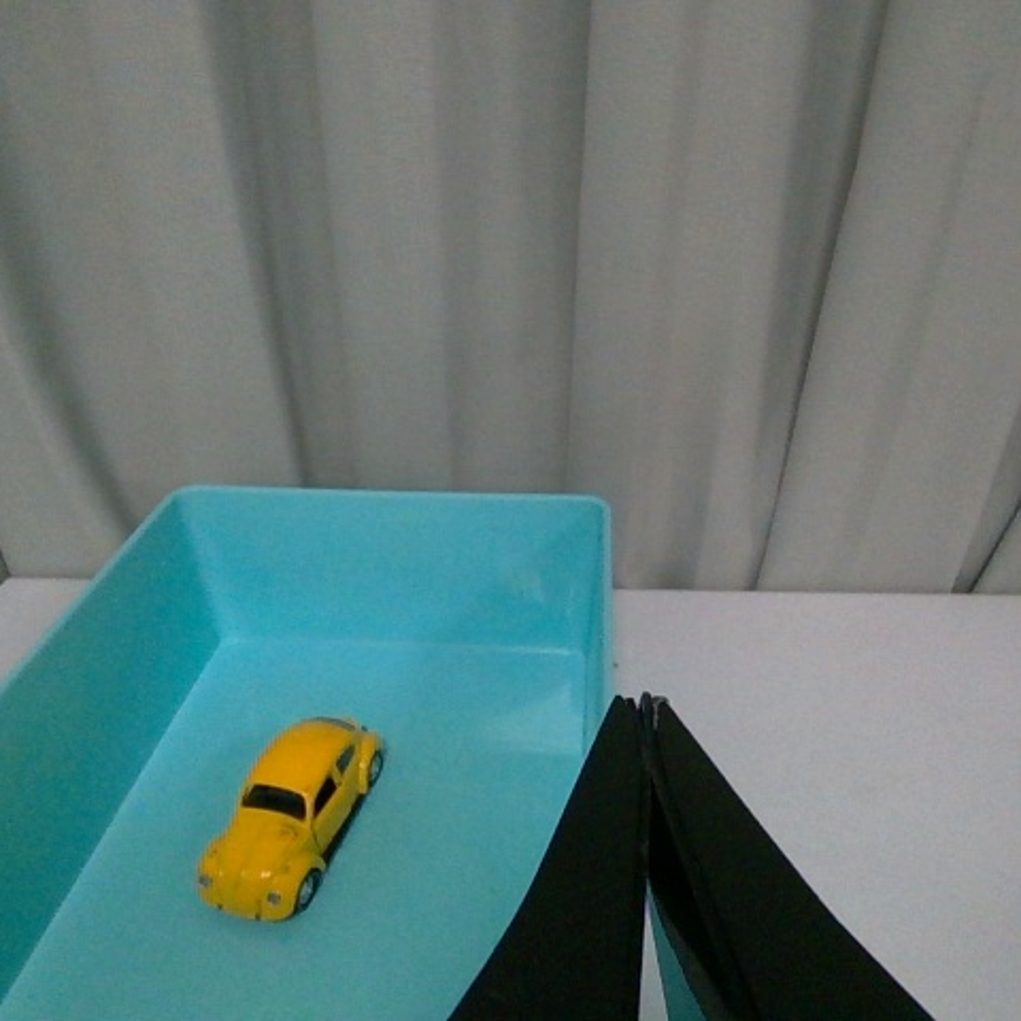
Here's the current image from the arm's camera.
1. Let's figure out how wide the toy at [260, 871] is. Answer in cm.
4.4 cm
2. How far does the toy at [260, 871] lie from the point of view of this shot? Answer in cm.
33.0 cm
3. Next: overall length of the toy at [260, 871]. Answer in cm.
9.0 cm
